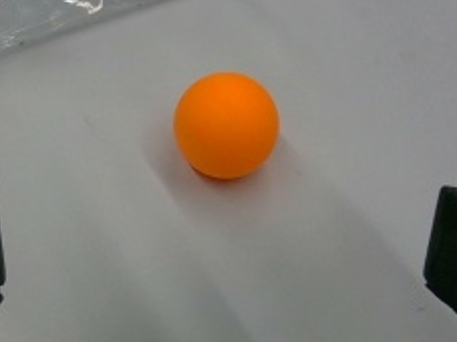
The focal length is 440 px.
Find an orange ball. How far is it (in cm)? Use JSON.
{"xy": [228, 127], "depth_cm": 15.3}
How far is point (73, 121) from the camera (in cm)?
19.0
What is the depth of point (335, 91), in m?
0.205
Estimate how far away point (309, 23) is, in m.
0.230
